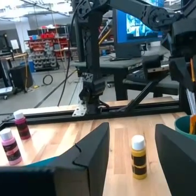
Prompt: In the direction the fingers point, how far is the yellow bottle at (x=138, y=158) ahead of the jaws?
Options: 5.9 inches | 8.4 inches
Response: 8.4 inches

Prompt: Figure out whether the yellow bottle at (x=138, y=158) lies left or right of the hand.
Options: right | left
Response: right

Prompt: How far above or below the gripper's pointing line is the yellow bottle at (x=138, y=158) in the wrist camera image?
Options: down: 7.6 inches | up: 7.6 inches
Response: down: 7.6 inches

